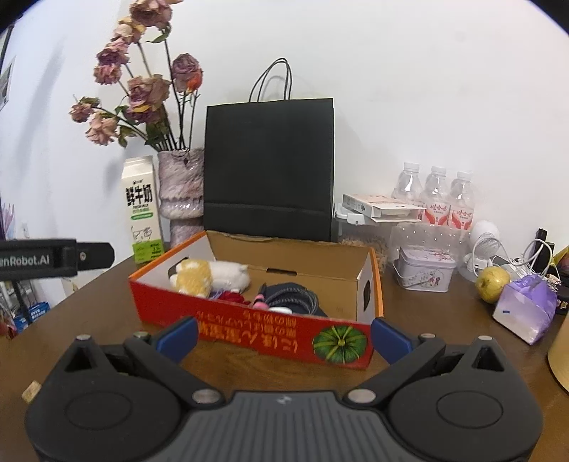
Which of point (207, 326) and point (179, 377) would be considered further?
point (207, 326)

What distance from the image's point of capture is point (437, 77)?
402 mm

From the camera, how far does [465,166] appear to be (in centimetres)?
46.2

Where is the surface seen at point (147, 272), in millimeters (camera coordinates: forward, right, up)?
(358, -207, -24)

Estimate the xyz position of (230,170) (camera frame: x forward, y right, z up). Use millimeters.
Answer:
(483, -105, 165)

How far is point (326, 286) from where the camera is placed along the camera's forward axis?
18.40 inches

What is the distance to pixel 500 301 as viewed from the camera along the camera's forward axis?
0.329m

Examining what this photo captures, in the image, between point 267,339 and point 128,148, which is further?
point 128,148

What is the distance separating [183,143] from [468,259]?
66.5 cm

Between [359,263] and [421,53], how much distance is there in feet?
1.610

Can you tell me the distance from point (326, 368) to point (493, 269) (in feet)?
1.213

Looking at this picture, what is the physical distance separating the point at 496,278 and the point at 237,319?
446mm

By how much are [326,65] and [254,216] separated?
370 millimetres

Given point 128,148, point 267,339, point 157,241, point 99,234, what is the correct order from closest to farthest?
point 267,339 < point 157,241 < point 128,148 < point 99,234

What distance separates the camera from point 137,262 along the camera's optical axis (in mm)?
540

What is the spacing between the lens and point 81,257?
0.133 meters

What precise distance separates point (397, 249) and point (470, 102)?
386 millimetres

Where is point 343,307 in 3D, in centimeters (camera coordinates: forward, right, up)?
(41.0, 9.3, -8.2)

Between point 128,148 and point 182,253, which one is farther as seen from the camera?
point 128,148

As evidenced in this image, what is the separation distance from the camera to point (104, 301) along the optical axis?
1.280 ft

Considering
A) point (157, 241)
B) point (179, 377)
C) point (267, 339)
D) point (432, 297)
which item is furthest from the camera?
point (157, 241)

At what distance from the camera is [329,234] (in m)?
0.474

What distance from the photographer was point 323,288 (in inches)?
18.14
